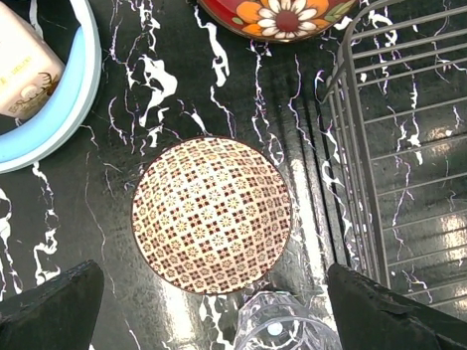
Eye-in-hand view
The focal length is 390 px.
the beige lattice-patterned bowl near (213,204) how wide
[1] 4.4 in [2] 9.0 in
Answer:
1
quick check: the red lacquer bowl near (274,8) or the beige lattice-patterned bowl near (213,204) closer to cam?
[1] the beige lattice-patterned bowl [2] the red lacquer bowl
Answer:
1
